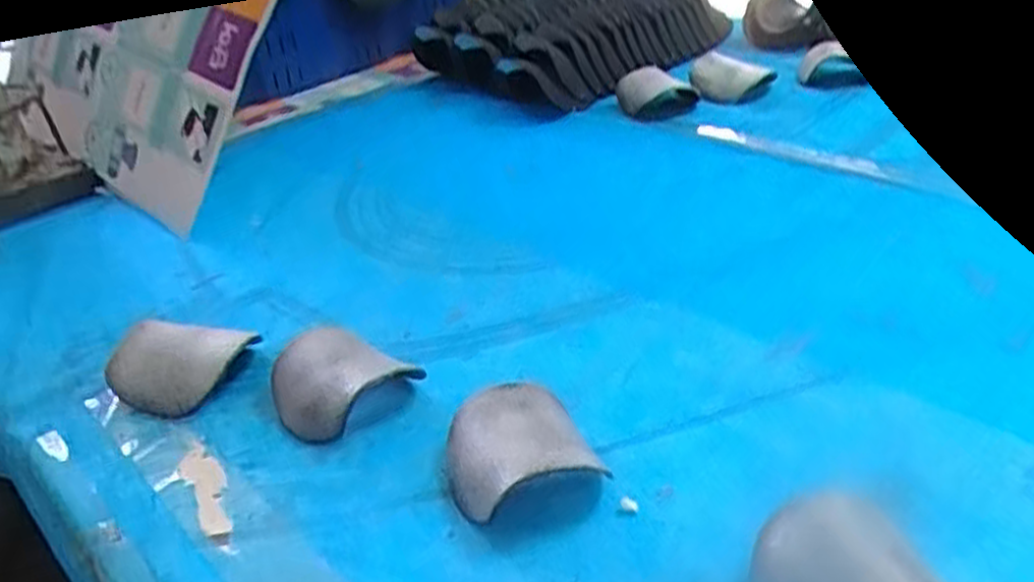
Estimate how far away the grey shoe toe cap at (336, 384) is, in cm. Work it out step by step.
Edge pixels: (303, 441), (414, 364)
Real span ≈ 9.2 cm
Span in the image = sqrt((414 - 303)^2 + (441 - 364)^2) = 135 px
Focal length ≈ 810 px
Depth = focal length * real span / span in the image = 810 * 9.2 / 135 = 55.2 cm
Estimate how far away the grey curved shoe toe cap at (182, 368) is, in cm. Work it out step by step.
Edge pixels: (106, 382), (261, 337)
Real span ≈ 11.5 cm
Span in the image = sqrt((261 - 106)^2 + (382 - 337)^2) = 161 px
Depth = focal length * real span / span in the image = 810 * 11.5 / 161 = 57.9 cm
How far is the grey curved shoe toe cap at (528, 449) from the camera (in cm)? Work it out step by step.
Edge pixels: (445, 474), (576, 424)
Real span ≈ 8.2 cm
Span in the image = sqrt((576 - 445)^2 + (474 - 424)^2) = 140 px
Depth = focal length * real span / span in the image = 810 * 8.2 / 140 = 47.4 cm
